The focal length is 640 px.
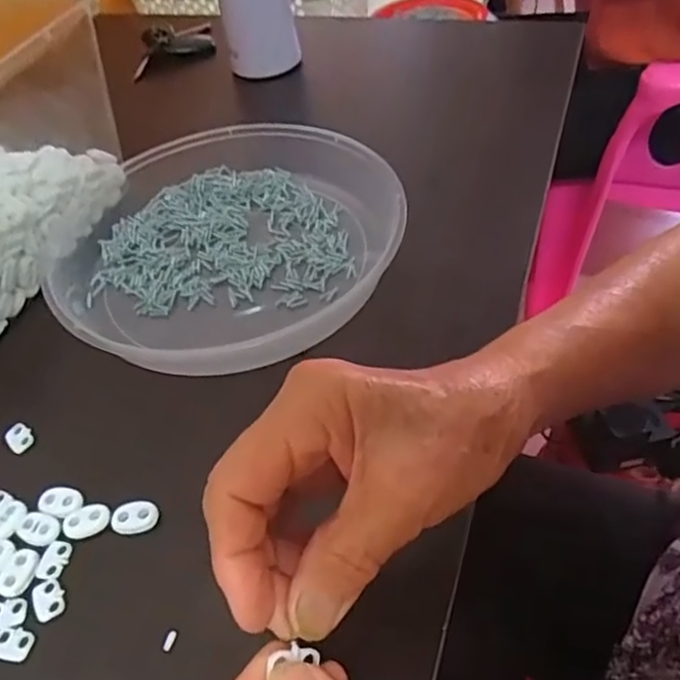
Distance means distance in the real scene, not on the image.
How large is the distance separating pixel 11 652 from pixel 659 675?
29.8 centimetres

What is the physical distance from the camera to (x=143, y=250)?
0.467 metres

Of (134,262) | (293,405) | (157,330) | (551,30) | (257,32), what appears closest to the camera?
(293,405)

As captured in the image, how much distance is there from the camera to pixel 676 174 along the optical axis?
96.3 centimetres

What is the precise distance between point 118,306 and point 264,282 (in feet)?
0.327

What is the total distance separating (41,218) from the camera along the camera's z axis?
44.0 centimetres

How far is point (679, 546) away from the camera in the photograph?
0.423 m

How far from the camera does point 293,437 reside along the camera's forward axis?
198 millimetres

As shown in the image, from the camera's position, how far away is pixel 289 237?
45.9cm

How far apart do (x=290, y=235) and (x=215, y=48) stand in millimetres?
383

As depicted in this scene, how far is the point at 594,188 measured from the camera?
3.377 feet

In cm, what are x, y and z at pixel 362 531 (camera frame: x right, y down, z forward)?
(0.7, 6.0, 20.0)

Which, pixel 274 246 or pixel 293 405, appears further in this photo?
pixel 274 246

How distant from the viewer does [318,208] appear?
0.474 m

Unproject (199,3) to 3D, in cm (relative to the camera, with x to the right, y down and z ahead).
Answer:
(-18.3, -43.9, 83.6)

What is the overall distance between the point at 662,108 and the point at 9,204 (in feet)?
2.594

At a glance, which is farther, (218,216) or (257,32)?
(257,32)

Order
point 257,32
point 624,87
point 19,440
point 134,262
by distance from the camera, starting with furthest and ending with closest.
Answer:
point 624,87
point 257,32
point 134,262
point 19,440

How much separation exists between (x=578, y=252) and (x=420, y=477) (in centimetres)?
105.6

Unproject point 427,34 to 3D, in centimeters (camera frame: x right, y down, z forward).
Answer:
(9.9, -34.6, 72.3)

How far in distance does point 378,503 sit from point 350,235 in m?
0.281

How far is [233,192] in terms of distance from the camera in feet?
1.651
